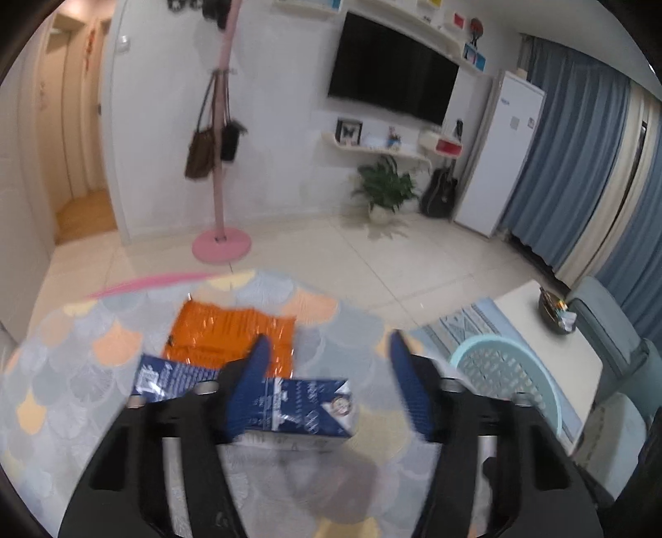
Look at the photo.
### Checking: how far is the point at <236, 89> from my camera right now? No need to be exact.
106 cm.

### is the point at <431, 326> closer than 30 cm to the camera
Nope.

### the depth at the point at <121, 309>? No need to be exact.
19 cm.

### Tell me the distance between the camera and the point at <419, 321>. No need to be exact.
130 cm.

